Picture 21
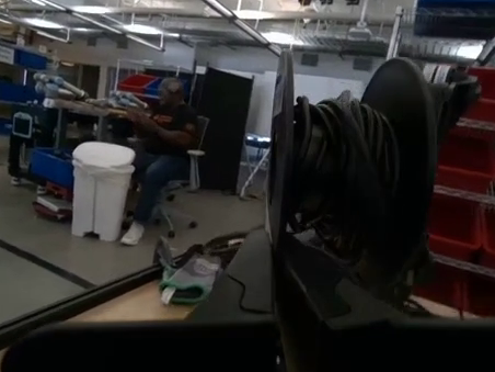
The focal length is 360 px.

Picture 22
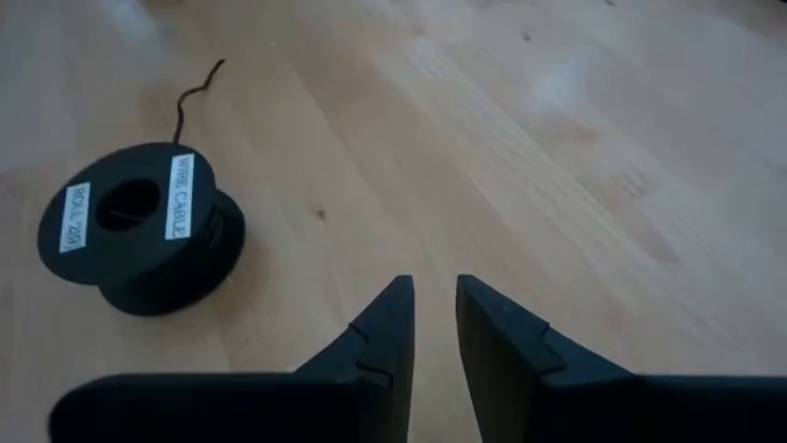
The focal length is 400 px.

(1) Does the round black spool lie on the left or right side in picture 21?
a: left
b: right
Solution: b
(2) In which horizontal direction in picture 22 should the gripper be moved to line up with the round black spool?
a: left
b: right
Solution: a
